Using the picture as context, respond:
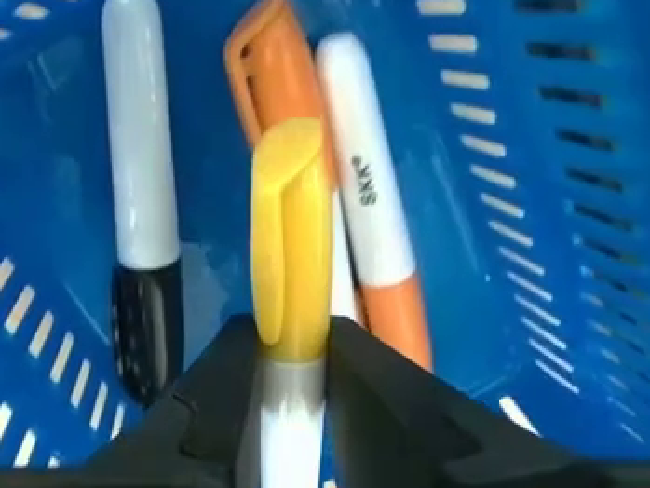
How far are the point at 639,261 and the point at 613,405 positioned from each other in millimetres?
45

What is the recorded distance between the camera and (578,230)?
0.111 metres

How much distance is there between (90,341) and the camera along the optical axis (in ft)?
0.419

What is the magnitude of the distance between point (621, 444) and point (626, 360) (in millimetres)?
25

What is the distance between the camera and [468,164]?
0.427 feet

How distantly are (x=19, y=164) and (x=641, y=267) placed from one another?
0.111 metres

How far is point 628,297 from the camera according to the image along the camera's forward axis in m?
0.110

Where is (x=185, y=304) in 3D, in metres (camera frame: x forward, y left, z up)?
(0.133, 0.032, -0.014)

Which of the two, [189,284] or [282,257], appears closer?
[282,257]

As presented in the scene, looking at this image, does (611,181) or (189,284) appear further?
(189,284)

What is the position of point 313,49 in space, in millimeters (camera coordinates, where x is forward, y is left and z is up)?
(117, 3, 38)

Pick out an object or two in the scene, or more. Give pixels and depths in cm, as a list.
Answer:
- orange-capped marker [352, 213]: 12.3 cm
- yellow-capped marker [285, 267]: 9.2 cm
- black cap [146, 326]: 12.2 cm
- blue basket [604, 174]: 9.7 cm

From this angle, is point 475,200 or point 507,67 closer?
point 507,67

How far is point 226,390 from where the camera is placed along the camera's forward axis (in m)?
0.074

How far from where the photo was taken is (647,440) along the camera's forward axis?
0.423 feet

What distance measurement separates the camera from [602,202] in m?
0.102

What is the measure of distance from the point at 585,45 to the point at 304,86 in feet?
0.150

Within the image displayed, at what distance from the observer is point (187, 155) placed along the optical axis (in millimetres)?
119
